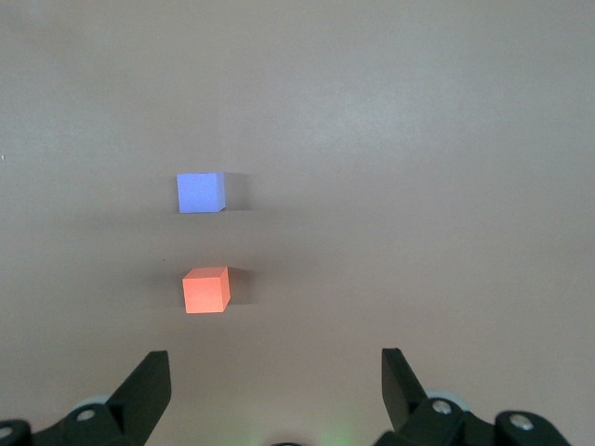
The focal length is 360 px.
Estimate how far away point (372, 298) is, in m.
0.65
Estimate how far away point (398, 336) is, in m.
0.66
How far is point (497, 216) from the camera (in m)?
0.61
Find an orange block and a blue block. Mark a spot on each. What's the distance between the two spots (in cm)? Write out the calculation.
Orange block: at (205, 285), depth ≈ 58.1 cm
Blue block: at (201, 190), depth ≈ 55.4 cm
Offset across the image ≈ 15.1 cm
Depth offset = 58.1 - 55.4 = 2.7 cm
Straight-line distance = sqrt(offset across the image^2 + depth offset^2) = sqrt(15.1^2 + 2.7^2) = 15.3 cm
